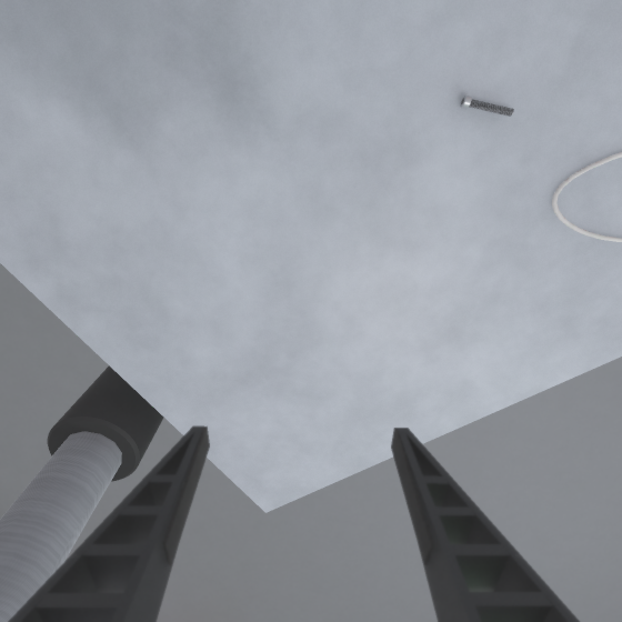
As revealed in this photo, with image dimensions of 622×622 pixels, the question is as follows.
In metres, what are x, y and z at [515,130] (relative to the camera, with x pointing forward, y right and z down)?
(0.245, 0.145, -0.128)

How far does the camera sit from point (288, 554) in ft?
6.568

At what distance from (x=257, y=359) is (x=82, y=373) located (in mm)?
1466

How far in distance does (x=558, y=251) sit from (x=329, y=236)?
188 millimetres

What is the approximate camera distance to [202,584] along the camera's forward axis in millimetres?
2124

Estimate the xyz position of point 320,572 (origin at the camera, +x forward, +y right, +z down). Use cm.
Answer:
(208.0, 5.7, 157.4)

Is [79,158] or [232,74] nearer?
[232,74]

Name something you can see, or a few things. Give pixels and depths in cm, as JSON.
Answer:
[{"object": "bolt", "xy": [484, 106], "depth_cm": 23.3}]

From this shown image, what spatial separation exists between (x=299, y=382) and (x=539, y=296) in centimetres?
22.8

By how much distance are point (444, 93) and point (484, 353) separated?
0.720 feet

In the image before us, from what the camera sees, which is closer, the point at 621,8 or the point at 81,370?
the point at 621,8

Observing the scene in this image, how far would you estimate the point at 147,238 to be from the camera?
27.5cm

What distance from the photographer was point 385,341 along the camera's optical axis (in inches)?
12.49

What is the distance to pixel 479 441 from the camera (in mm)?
1637

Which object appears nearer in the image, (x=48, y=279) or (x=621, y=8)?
(x=621, y=8)

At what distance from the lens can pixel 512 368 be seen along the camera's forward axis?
0.331 m

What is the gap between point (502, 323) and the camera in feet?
1.018

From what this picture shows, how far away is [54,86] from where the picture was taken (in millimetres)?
231
